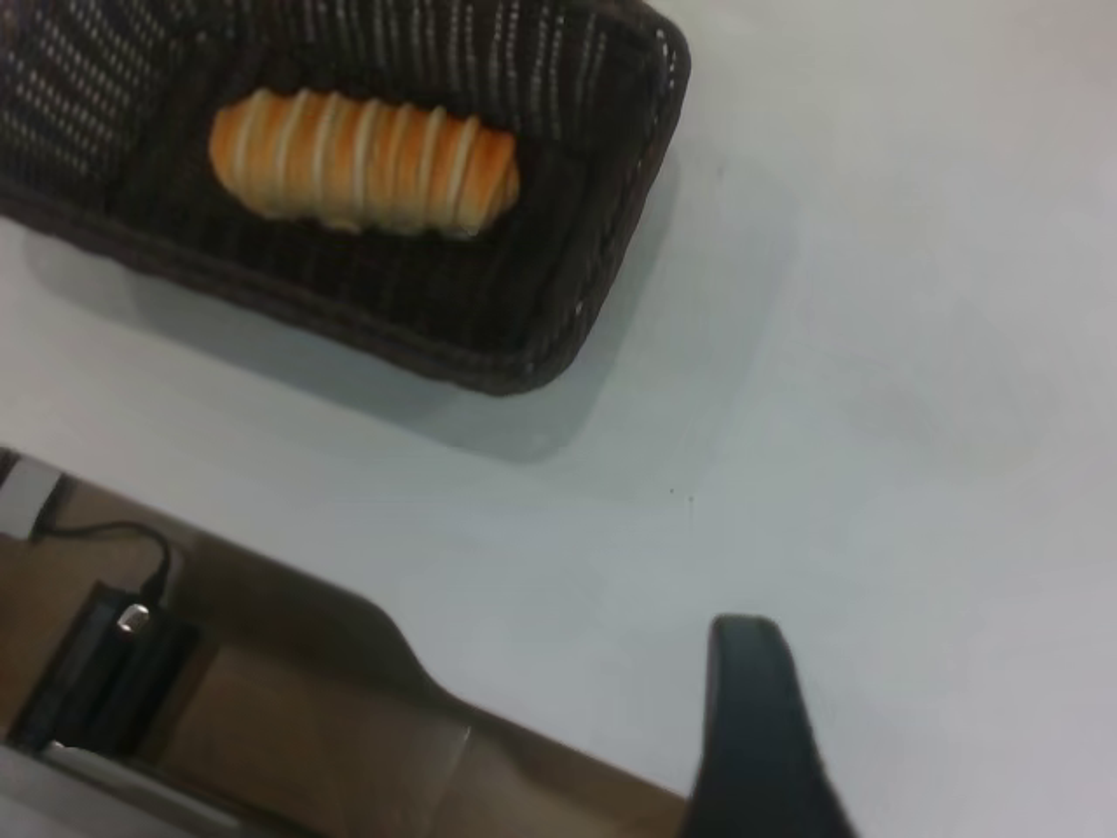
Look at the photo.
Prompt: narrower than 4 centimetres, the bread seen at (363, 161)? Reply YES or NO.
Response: NO

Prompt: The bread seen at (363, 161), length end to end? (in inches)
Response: 5.9 inches

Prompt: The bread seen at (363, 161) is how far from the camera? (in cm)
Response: 49.4 centimetres

